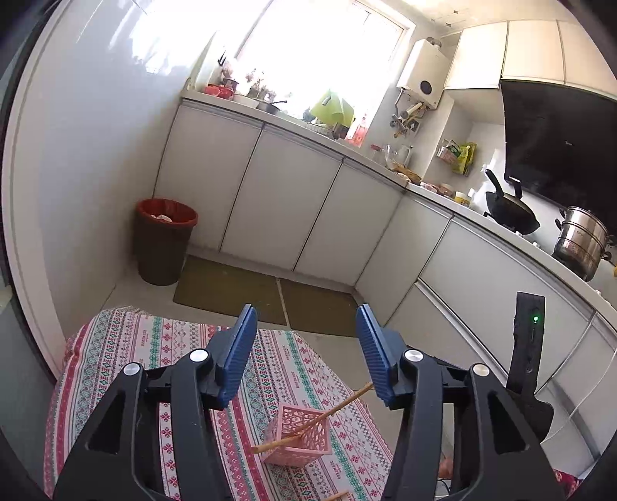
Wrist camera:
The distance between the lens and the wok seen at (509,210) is 76 centimetres.
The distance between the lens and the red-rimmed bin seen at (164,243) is 78 centimetres.
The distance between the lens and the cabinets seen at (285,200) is 111 centimetres.
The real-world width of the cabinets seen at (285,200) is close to 39 centimetres.
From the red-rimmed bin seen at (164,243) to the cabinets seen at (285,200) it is 58 centimetres.
